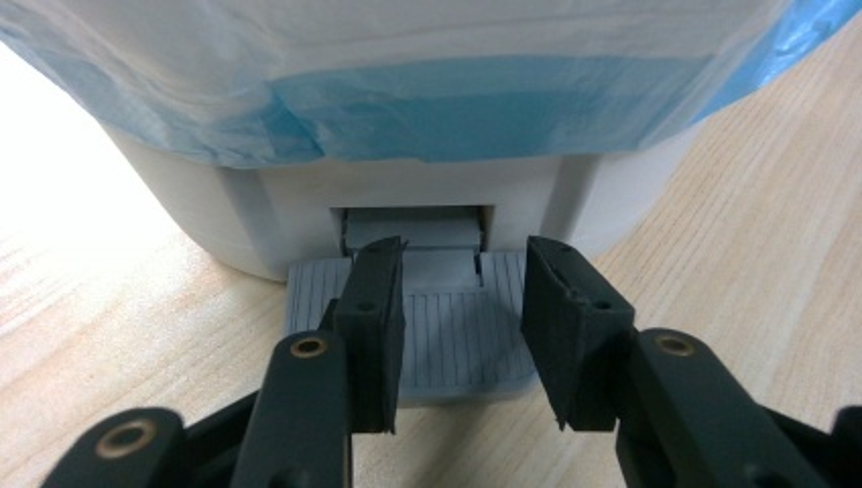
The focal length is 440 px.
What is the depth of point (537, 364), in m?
0.09
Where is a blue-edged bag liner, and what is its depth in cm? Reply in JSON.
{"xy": [247, 84], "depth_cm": 5.8}
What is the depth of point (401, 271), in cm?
9.3
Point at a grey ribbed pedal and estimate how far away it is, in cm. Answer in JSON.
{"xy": [468, 360], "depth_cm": 9.4}
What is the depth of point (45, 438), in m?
0.11
